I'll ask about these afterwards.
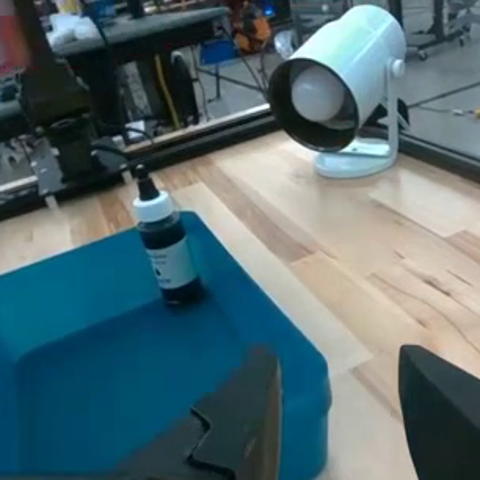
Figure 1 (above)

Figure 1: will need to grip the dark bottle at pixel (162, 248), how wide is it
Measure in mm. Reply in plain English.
Side to side, the width of the dark bottle at pixel (162, 248) is about 32mm.
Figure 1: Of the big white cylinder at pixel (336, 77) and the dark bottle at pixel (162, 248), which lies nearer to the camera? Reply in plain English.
Out of the big white cylinder at pixel (336, 77) and the dark bottle at pixel (162, 248), closest to the camera is the dark bottle.
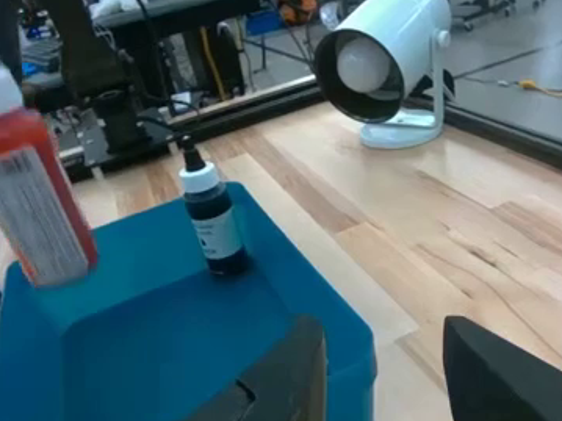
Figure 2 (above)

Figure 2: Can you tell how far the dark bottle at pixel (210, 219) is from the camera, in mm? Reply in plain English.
The distance between the lens and the dark bottle at pixel (210, 219) is 397mm.
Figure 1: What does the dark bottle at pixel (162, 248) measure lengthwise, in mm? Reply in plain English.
Along its longest axis, the dark bottle at pixel (162, 248) measures 115mm.
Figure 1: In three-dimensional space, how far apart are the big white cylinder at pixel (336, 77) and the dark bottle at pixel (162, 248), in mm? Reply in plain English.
As the crow flies, the big white cylinder at pixel (336, 77) to the dark bottle at pixel (162, 248) is 271mm.
